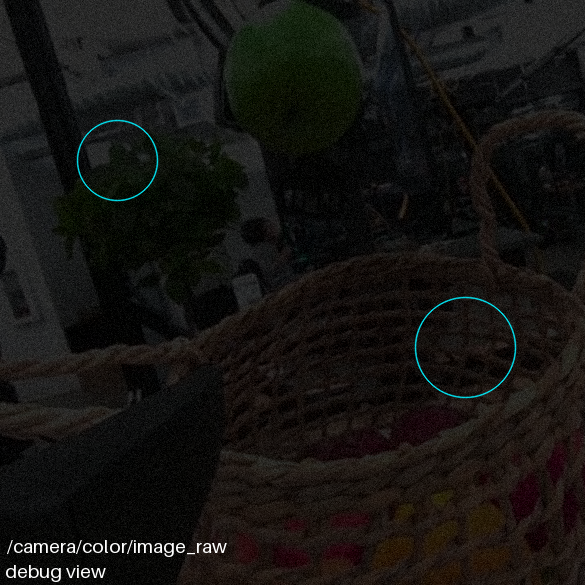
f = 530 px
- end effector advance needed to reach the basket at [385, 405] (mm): 321
